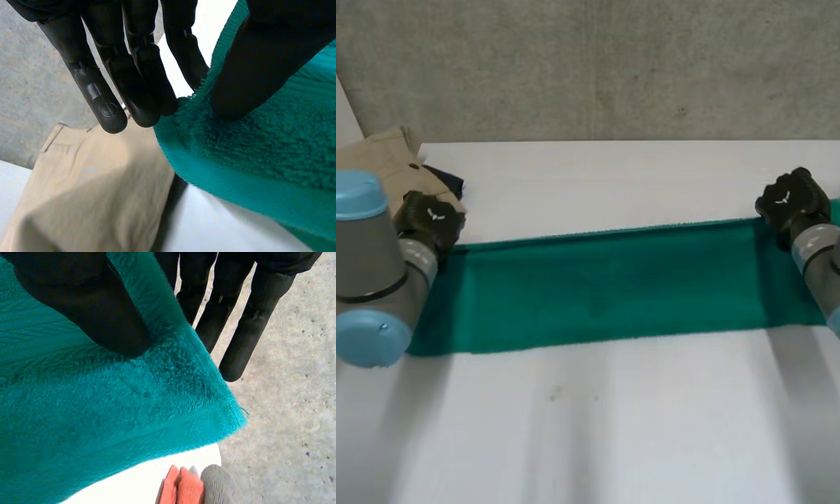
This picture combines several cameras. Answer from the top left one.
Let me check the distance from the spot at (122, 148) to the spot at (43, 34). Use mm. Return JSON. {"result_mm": 421}
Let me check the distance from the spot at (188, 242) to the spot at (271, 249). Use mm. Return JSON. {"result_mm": 71}
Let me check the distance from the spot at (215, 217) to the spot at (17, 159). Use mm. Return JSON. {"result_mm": 566}
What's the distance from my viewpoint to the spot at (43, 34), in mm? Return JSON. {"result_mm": 490}
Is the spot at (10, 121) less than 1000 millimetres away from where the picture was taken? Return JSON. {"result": true}
